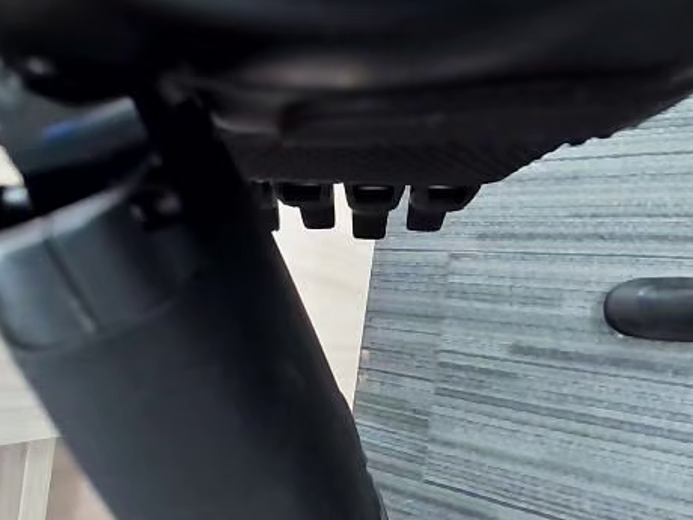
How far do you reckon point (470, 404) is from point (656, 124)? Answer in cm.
approx. 40.4 centimetres

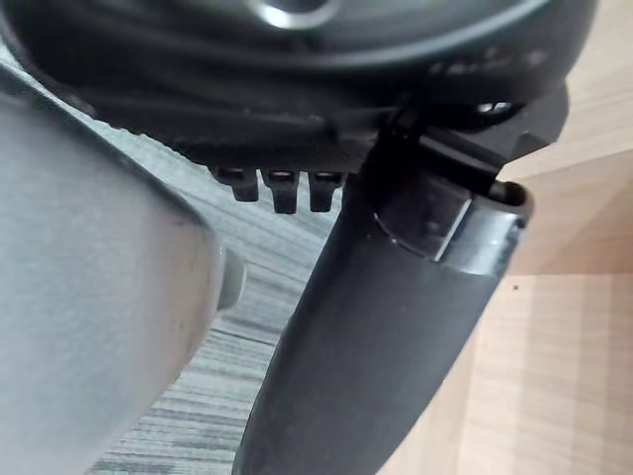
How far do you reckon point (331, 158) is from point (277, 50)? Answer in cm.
approx. 3.6 centimetres

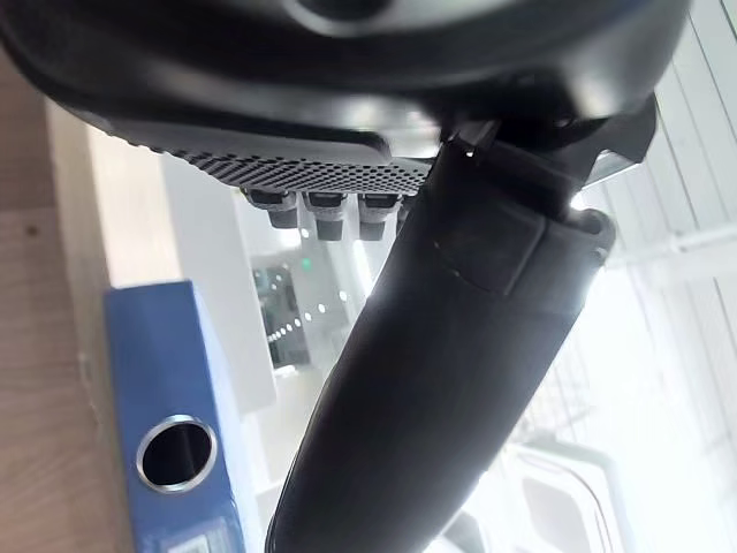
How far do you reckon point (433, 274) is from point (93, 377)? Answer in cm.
approx. 17.5 centimetres

